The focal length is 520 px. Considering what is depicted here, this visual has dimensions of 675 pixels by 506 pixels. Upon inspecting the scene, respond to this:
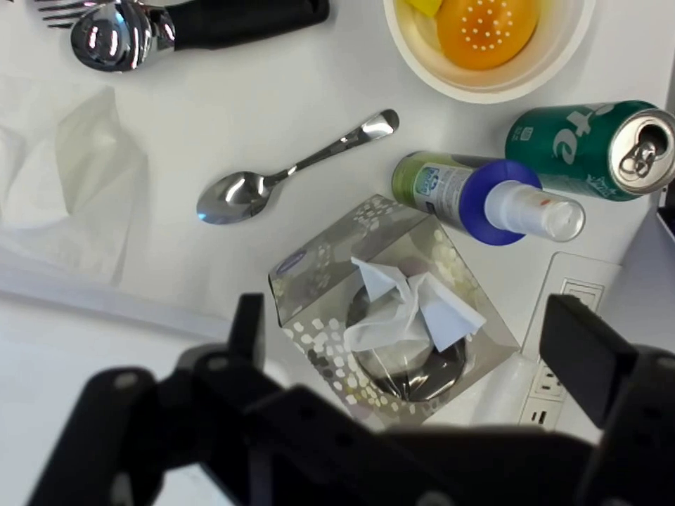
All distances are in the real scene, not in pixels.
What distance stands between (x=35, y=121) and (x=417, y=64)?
0.277m

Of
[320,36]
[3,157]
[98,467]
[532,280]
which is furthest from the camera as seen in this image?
[532,280]

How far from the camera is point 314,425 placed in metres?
0.088

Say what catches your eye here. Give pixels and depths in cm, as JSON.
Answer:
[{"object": "tissue box", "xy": [401, 317], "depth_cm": 28.9}, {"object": "green can", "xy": [597, 148], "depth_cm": 34.1}, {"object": "spoon", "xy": [245, 195], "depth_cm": 40.5}]

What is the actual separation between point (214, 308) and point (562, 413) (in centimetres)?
35.9

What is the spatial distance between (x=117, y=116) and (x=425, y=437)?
0.362 meters

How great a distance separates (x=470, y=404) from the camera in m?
0.506

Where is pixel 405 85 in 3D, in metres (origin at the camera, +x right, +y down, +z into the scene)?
(0.054, -0.135, 0.420)

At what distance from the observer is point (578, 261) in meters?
0.491

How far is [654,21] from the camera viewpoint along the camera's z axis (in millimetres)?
452

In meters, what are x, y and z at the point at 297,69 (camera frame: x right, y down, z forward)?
(-0.032, -0.143, 0.399)

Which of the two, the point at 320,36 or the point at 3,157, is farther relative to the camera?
the point at 320,36

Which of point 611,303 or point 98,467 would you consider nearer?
point 98,467

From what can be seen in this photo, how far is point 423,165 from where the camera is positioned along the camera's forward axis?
0.376 meters

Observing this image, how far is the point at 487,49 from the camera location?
1.288ft

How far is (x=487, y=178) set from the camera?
0.303 metres

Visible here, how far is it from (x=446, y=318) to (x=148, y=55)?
26.8cm

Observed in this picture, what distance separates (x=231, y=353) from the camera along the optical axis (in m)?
0.119
